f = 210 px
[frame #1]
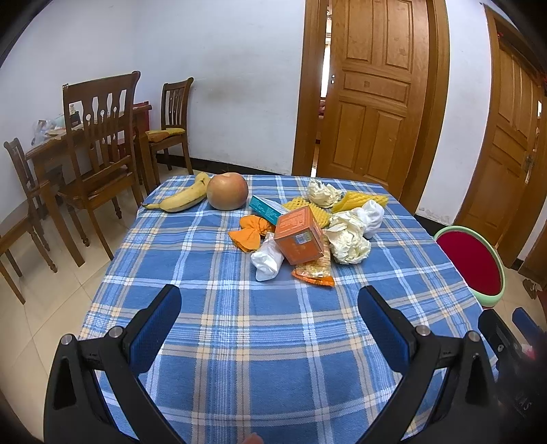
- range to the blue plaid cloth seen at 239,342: 0.181 metres
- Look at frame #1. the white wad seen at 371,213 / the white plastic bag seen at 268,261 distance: 0.173 metres
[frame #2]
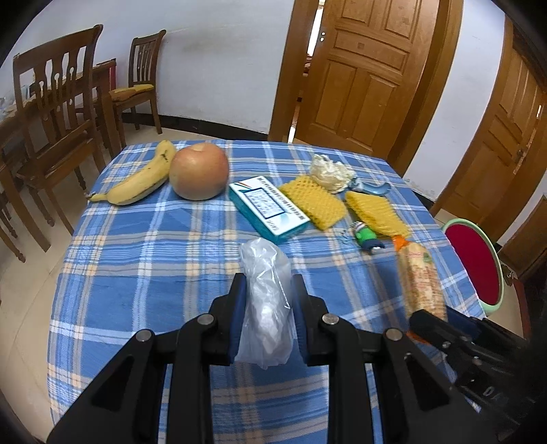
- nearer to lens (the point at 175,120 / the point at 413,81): the point at 413,81
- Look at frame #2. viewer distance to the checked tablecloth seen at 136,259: 0.174 metres
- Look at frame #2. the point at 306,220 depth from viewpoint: 0.222 metres
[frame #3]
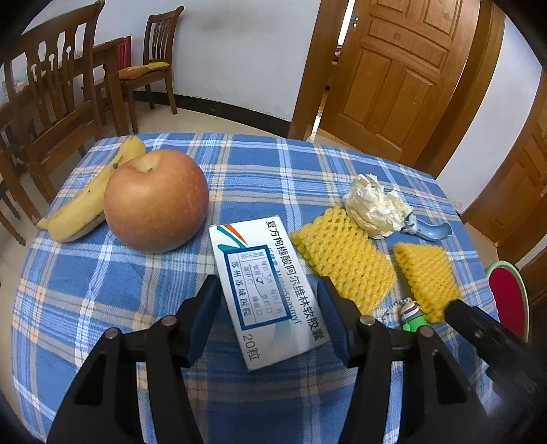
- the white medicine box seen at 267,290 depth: 0.111 metres
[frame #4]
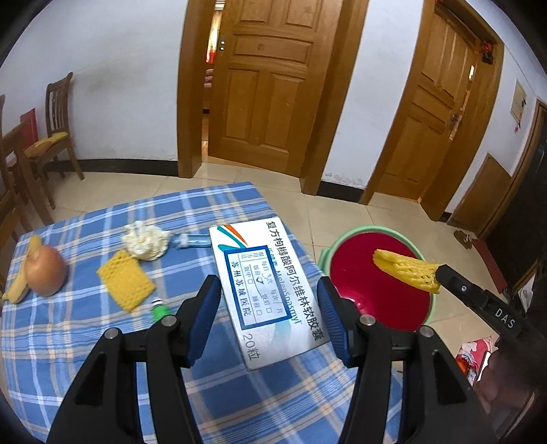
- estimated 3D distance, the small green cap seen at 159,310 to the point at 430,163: 2.158 metres
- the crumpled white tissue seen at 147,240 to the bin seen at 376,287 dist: 0.518 metres
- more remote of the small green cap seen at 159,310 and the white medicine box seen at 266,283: the small green cap
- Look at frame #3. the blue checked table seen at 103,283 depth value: 0.110 metres
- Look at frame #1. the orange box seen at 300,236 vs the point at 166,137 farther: the point at 166,137
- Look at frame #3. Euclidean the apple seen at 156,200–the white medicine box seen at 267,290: 0.078 metres
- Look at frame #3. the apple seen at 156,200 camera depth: 0.100 metres
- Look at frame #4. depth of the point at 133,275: 0.216 metres
